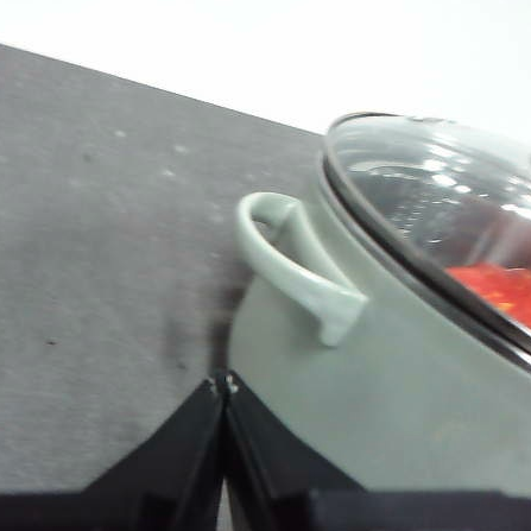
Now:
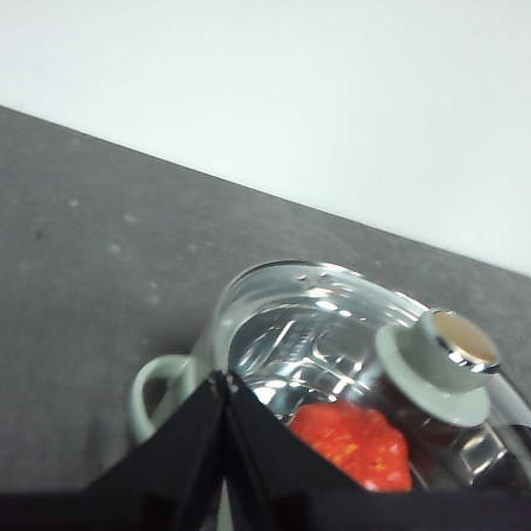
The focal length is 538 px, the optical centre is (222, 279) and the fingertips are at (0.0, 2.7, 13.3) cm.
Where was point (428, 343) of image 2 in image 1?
out of view
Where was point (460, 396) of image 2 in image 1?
out of view
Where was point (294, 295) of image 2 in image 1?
[400, 164]
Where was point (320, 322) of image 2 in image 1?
[431, 200]
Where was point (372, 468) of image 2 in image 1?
out of view
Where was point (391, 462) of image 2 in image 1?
out of view
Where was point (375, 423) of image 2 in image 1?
[528, 281]
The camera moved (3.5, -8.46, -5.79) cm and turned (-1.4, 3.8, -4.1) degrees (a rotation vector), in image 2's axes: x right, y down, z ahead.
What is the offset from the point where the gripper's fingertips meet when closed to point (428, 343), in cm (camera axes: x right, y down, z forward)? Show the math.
In image 1: out of view, so can't triangulate
Depth ≈ 27.9 cm
Right of the camera = (x - centre x) × depth / focal length = (428 - 222) × 27.9 / 538 = 10.7 cm
Down from the camera = (y - centre y) × depth / focal length = (343 - 279) × 27.9 / 538 = 3.3 cm
From the fingertips = (right, down, depth) - fingertips = (10.7, 3.3, 27.9) - (0.0, 2.7, 13.3) = (10.7, 0.6, 14.6) cm
Between the fingers? no
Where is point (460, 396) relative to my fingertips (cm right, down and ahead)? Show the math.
In image 1: out of view, so can't triangulate
Depth ≈ 27.6 cm
Right of the camera = (x - centre x) × depth / focal length = (460 - 222) × 27.6 / 538 = 12.2 cm
Down from the camera = (y - centre y) × depth / focal length = (396 - 279) × 27.6 / 538 = 6.0 cm
From the fingertips = (right, down, depth) - fingertips = (12.2, 6.0, 27.6) - (0.0, 2.7, 13.3) = (12.2, 3.3, 14.3) cm
Between the fingers? no
